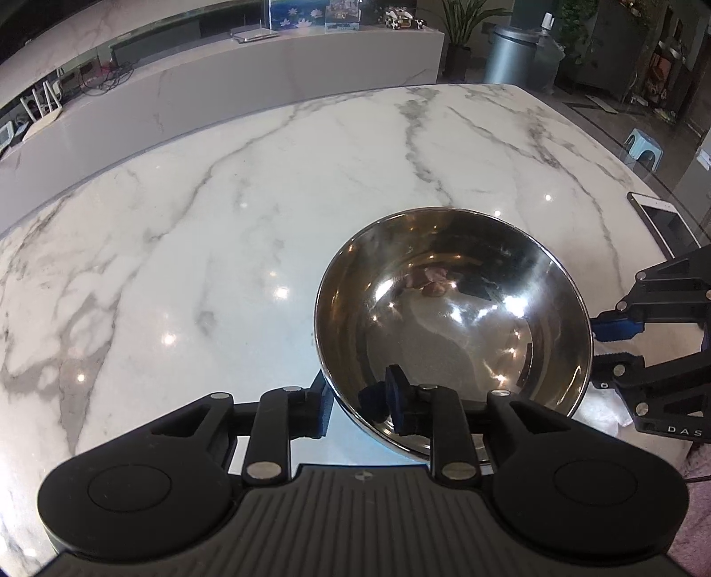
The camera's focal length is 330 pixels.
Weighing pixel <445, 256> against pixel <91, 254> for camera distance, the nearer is pixel <445, 256>.
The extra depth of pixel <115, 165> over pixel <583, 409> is 79.6 cm.
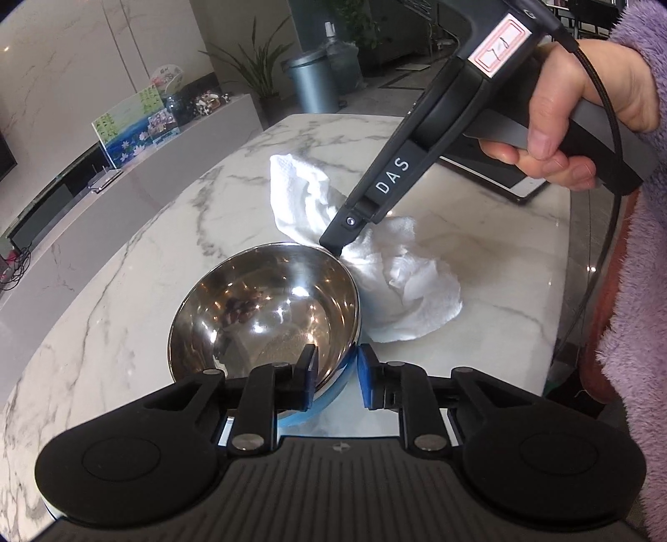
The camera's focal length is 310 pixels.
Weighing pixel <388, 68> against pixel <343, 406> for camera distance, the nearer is pixel <343, 406>.
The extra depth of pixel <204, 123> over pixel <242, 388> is 121.4 cm.
